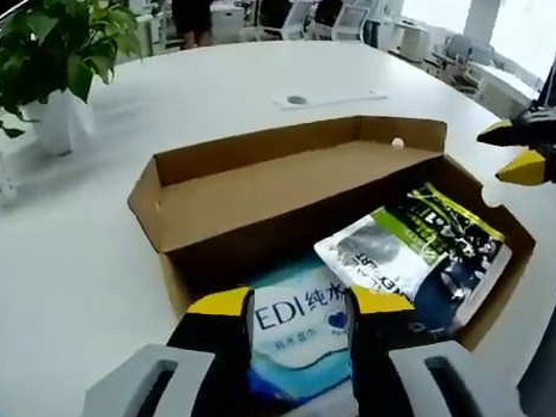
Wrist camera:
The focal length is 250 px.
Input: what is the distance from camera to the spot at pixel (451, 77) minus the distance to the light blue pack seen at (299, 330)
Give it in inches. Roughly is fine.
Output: 118 in
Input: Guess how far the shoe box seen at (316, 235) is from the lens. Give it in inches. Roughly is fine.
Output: 8 in
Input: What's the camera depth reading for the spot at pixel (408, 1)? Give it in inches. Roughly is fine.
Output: 138 in
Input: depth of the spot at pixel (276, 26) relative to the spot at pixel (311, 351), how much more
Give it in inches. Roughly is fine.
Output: 74 in
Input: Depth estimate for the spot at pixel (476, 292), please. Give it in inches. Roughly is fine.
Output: 6 in
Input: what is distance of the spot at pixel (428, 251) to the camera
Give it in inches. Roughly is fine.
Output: 7 in
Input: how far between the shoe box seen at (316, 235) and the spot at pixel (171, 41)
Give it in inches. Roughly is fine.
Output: 120 in
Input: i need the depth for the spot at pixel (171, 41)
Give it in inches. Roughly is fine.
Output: 88 in
